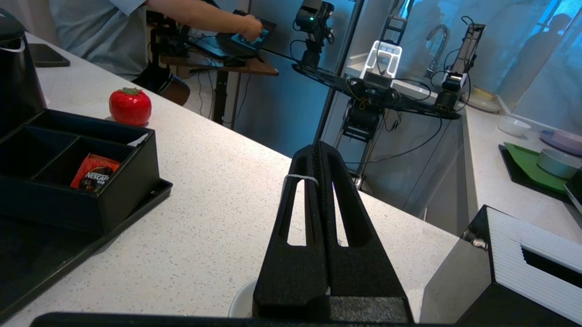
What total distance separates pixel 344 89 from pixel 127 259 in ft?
3.819

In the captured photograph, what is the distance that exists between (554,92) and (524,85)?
0.108 m

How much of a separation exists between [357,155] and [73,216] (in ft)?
4.139

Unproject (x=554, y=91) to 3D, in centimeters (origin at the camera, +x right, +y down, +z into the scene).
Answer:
(109.5, -31.2, 122.7)

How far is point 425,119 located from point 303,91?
0.666m

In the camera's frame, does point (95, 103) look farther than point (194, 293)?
Yes

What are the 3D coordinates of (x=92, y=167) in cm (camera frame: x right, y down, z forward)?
(-26.0, 0.3, 37.6)

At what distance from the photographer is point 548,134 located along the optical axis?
3.952ft

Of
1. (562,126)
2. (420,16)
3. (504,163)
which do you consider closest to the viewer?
(504,163)

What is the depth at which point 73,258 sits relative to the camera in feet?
1.007

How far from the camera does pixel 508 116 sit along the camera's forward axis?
1.226 metres

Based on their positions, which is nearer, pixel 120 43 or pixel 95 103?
pixel 95 103

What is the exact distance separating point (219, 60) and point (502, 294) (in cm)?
128.9

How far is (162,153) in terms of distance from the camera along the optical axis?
1.750ft

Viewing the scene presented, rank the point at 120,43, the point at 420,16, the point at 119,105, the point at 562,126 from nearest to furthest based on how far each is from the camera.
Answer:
1. the point at 119,105
2. the point at 120,43
3. the point at 562,126
4. the point at 420,16

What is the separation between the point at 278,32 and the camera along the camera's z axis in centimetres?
164.0

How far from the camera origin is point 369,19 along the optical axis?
1.499 m

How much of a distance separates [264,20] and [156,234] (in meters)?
1.397

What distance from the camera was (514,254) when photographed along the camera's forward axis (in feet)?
0.872

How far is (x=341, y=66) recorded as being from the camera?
5.167 feet

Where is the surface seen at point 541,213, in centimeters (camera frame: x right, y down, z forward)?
(55.9, 11.0, 66.1)

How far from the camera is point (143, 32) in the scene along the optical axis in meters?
1.138

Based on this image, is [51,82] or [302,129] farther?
[302,129]
